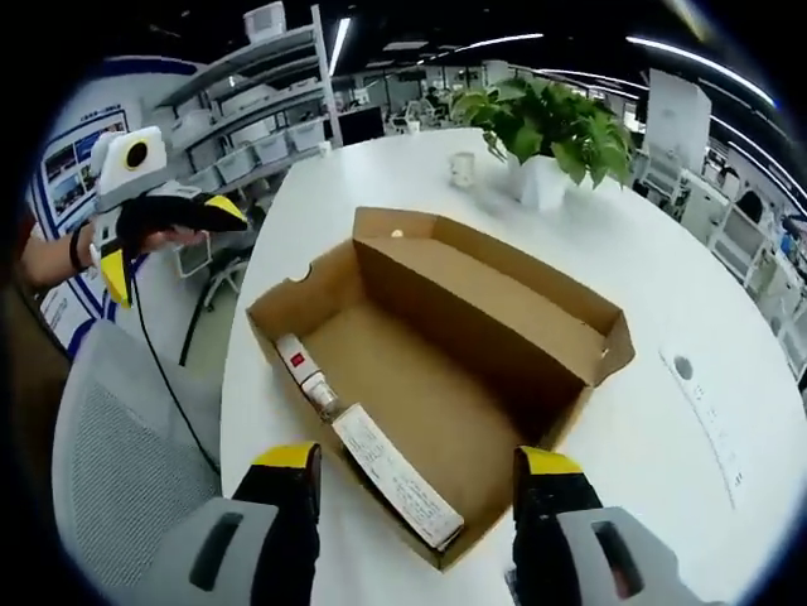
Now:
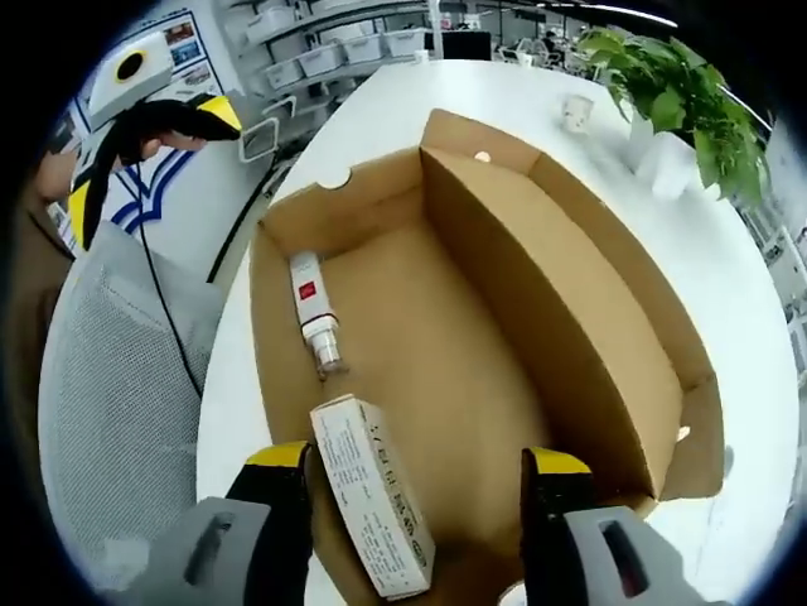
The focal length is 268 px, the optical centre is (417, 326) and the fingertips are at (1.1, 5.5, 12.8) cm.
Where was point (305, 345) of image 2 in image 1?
[307, 398]
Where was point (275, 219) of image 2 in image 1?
[260, 310]
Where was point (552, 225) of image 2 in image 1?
[463, 267]
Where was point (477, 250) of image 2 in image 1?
[411, 302]
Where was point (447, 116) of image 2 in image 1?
[366, 211]
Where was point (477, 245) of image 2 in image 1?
[410, 298]
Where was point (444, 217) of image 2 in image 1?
[382, 291]
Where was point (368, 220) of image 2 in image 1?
[328, 303]
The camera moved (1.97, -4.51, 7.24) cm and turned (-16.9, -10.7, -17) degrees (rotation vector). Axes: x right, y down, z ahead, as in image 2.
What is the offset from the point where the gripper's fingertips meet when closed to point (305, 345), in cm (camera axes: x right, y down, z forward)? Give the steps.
Match in image 1: (307, 398)
Lens distortion: too large to triangulate
Estimated depth ≈ 19.4 cm
Right of the camera ≈ -8.6 cm
Down from the camera ≈ 1.5 cm
From the fingertips = (right, down, depth) − fingertips = (-8.6, 1.5, 19.4) − (1.1, 5.5, 12.8) = (-9.7, -4.0, 6.6) cm
Between the fingers? no
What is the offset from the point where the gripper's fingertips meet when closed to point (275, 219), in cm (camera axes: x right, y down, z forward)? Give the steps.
Match in image 1: (260, 310)
Lens distortion: large, but it mostly cancels out here
Without the rotation = (260, 310) rotated by (16.9, 10.7, 17) degrees = (334, 193)
Disparity in x = 334 − 275 = 59 px
Pixels from centre = 334 − 417 = -83 px
Depth = (focal length × move right − pixels from centre × move ahead) ÷ disparity = (268 × 1.97 − (-83) × 7.24) ÷ 59 = (527.96 − (-600.92)) ÷ 59 = 1128.88 ÷ 59 = 19.1 cm
Right of the camera ≈ -12.0 cm
Down from the camera ≈ -9.2 cm
From the fingertips = (right, down, depth) − fingertips = (-12.0, -9.2, 19.1) − (1.1, 5.5, 12.8) = (-13.1, -14.7, 6.3) cm
Between the fingers? no
